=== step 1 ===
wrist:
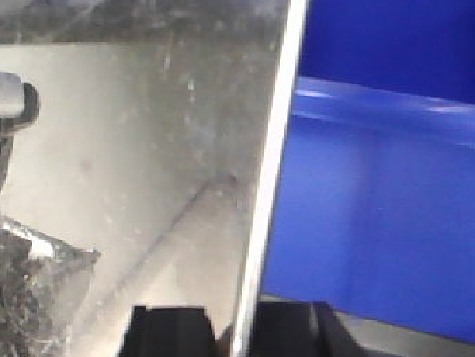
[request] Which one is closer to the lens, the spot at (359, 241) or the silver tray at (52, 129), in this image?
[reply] the silver tray at (52, 129)
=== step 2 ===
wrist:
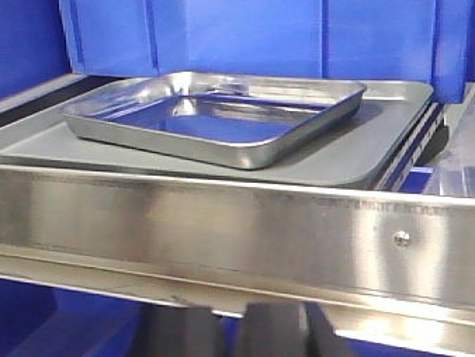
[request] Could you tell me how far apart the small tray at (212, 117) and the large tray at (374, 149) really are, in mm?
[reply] 201 mm
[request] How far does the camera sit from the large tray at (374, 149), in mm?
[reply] 529 mm
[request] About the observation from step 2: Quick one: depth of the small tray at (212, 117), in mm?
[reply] 680 mm
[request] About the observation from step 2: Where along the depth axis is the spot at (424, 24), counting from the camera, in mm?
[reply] 610 mm
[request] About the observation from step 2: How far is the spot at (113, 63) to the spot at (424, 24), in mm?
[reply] 354 mm
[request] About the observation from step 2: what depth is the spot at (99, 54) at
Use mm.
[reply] 791 mm
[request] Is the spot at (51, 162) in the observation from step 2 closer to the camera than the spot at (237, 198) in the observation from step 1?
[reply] nope
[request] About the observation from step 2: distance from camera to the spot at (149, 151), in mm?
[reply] 565 mm
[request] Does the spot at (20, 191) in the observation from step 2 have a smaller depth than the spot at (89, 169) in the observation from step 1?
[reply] nope
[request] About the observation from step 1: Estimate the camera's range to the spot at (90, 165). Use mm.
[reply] 173 mm
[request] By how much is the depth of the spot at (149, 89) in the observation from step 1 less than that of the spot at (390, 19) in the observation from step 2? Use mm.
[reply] 452 mm
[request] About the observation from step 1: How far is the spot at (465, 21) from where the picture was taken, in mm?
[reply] 622 mm
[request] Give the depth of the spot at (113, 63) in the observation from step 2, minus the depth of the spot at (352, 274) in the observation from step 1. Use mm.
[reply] 366 mm
